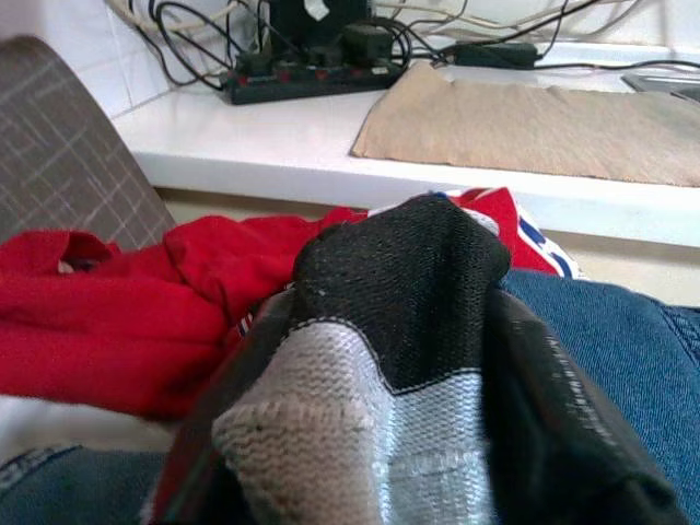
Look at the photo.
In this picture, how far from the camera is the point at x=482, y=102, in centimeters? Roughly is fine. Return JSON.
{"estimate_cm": 57}
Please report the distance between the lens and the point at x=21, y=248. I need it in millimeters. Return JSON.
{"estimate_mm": 257}
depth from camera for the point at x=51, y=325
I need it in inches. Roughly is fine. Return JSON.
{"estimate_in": 9}
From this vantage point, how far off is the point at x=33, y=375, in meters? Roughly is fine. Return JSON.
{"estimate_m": 0.20}
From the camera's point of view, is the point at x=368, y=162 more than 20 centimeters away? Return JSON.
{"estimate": true}
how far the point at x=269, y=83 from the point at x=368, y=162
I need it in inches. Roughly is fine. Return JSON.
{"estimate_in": 10}
